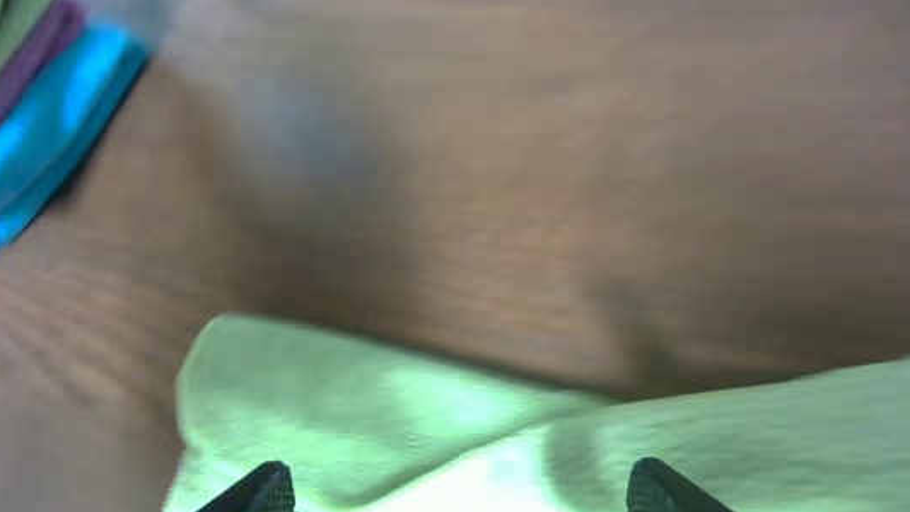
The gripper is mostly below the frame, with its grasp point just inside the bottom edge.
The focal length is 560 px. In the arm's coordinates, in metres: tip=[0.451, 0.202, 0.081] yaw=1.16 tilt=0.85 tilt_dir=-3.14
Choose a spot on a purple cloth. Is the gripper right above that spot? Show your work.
Purple cloth: at (58, 28)
Where the gripper would land: (564, 499)
Error right in the picture ≈ -0.264 m
Error up in the picture ≈ 0.248 m
Picture right, in the arm's axes = (cos(yaw), sin(yaw)) = (cos(1.16), sin(1.16)) = (0.399, 0.917)
Picture up, in the arm's axes = (-sin(yaw), cos(yaw)) = (-0.917, 0.399)
Move = error right × picture right + error up × picture up = -0.264 × (0.399, 0.917) + 0.248 × (-0.917, 0.399) = (-0.333, -0.143) m
Target = tip + move = (0.451, 0.202) + (-0.333, -0.143) = (0.118, 0.059) m
Length of the move = √((-0.333)² + (-0.143)²) = 0.362 m
Lined up (within 0.02 m)? 0.362 ≥ 0.02, so no
